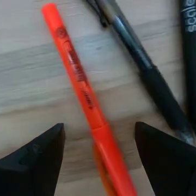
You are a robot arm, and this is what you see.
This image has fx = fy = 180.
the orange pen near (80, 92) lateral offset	1.1 cm to the left
